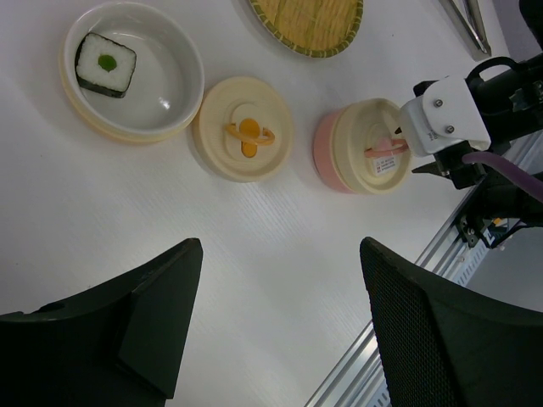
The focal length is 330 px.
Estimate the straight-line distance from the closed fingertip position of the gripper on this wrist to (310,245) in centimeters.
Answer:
28.7

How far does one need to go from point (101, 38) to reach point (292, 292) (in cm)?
33.4

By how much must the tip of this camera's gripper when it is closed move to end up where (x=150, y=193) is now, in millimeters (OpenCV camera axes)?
(-126, -29, 181)

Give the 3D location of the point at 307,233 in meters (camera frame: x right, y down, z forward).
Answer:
(0.041, 0.038, 0.428)

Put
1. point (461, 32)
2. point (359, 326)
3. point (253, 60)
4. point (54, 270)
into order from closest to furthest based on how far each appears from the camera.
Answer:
1. point (54, 270)
2. point (253, 60)
3. point (359, 326)
4. point (461, 32)

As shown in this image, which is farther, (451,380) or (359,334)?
(359,334)

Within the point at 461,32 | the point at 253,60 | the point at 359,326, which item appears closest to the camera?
the point at 253,60

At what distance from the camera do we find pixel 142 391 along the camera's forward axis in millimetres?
90

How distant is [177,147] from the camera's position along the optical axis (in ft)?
1.13

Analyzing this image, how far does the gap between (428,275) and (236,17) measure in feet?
1.22

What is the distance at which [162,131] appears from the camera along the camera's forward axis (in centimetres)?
28.2

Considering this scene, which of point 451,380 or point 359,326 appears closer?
point 451,380

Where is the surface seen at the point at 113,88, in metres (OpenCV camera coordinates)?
(-0.139, -0.098, 0.280)

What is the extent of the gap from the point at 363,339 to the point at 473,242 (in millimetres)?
295

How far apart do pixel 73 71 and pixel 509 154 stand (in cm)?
77.1

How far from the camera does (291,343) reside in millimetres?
419

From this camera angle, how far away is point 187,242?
5.40 inches

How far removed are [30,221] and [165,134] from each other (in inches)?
5.42

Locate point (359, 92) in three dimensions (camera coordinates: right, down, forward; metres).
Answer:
(0.118, -0.158, 0.468)

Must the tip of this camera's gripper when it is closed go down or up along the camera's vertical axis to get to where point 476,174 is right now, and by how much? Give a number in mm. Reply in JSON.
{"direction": "up", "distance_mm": 44}

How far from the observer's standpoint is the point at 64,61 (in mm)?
250

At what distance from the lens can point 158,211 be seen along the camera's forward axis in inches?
13.18

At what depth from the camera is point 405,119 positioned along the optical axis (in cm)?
24.3

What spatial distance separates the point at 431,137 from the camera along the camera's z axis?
231mm

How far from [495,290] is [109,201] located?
71.3 centimetres

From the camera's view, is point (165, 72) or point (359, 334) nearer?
point (165, 72)

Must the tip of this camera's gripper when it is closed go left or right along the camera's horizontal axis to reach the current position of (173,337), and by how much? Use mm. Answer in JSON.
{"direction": "left", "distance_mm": 36}
